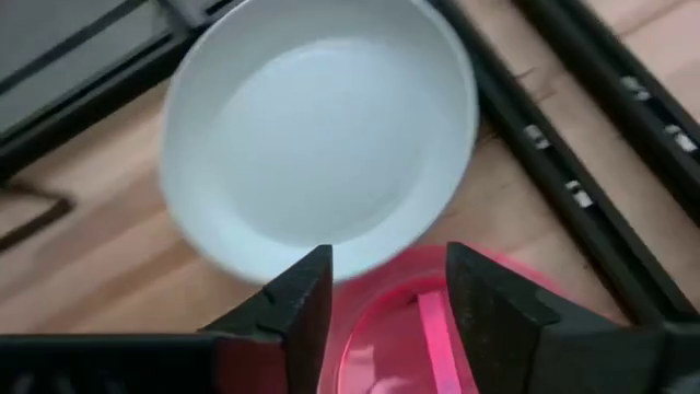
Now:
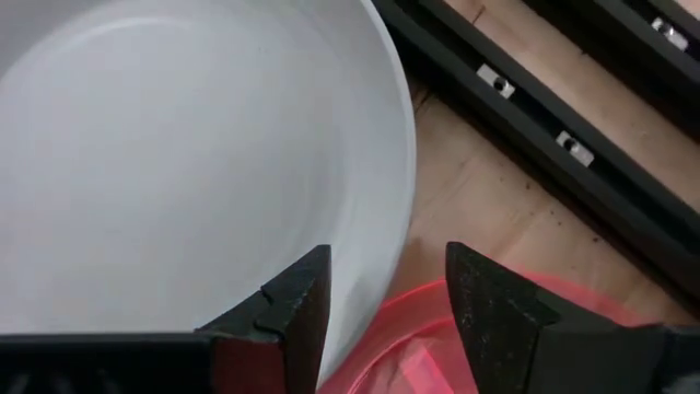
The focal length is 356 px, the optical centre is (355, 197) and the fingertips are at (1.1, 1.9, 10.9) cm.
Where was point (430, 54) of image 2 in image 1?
[498, 109]
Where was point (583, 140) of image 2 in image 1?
[588, 190]
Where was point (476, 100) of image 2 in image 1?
[518, 144]
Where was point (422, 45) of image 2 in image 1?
[496, 104]
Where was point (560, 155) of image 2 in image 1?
[566, 195]
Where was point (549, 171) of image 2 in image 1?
[559, 206]
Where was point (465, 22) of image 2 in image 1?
[529, 97]
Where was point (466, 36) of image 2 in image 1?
[526, 105]
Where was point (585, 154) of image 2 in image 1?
[586, 199]
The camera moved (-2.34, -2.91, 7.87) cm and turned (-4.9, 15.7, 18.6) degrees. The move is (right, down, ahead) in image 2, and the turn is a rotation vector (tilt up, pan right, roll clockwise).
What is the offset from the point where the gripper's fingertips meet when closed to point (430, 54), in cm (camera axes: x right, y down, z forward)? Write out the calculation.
Match in image 1: (498, 109)
Lens distortion: small
Without the rotation = (498, 109) rotated by (4.9, -15.7, -18.6) degrees = (359, 57)
Shift in x = 359 - 430 = -71 px
Pixels from centre = 359 - 355 = 4 px
Depth = (focal length × move right - pixels from centre × move ahead) / shift = (356 × (-2.34) - 4 × 7.87) / (-71) = (-833.04 - 31.48) / (-71) = -864.52 / (-71) = 12.2 cm
Right of the camera = (x - centre x) × depth / focal length = (430 - 355) × 12.2 / 356 = 2.6 cm
Down from the camera = (y - centre y) × depth / focal length = (54 - 197) × 12.2 / 356 = -4.9 cm
From the fingertips = (right, down, depth) - fingertips = (2.6, -4.9, 12.2) - (1.1, 1.9, 10.9) = (1.5, -6.8, 1.3) cm
Between the fingers? no
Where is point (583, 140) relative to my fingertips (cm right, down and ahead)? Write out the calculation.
Match in image 1: (588, 190)
Lens distortion: small
Without the rotation = (588, 190) rotated by (4.9, -15.7, -18.6) degrees = (454, 111)
Shift in x = 454 - 583 = -129 px
Pixels from centre = 454 - 355 = 99 px
Depth = (focal length × move right - pixels from centre × move ahead) / shift = (356 × (-2.34) - 99 × 7.87) / (-129) = (-833.04 - 779.13) / (-129) = -1612.17 / (-129) = 12.5 cm
Right of the camera = (x - centre x) × depth / focal length = (583 - 355) × 12.5 / 356 = 8.0 cm
Down from the camera = (y - centre y) × depth / focal length = (140 - 197) × 12.5 / 356 = -2.0 cm
From the fingertips = (right, down, depth) - fingertips = (8.0, -2.0, 12.5) - (1.1, 1.9, 10.9) = (6.9, -3.9, 1.6) cm
Between the fingers? no
